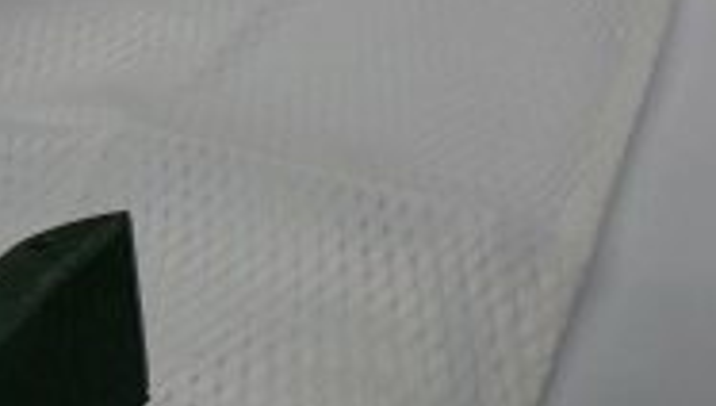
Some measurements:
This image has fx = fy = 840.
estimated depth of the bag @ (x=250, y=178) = 250 mm
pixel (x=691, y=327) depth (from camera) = 199 mm
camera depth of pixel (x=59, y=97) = 288 mm
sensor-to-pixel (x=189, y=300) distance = 220 mm
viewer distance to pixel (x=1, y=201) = 255 mm
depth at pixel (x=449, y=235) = 225 mm
